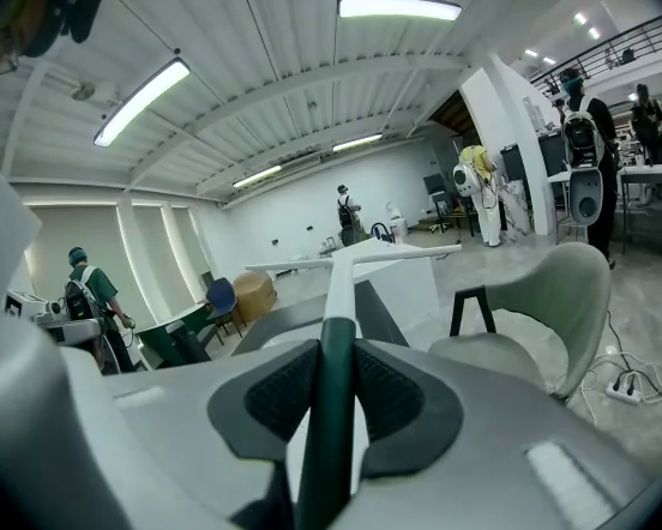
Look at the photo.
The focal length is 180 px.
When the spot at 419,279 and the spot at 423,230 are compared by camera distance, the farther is the spot at 423,230.
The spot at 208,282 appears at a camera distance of 3.85 meters.
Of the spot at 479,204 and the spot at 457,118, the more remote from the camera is the spot at 457,118.
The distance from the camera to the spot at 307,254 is 4.92 meters.
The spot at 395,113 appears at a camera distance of 3.08 meters.
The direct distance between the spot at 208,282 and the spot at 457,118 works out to 7.16 meters.
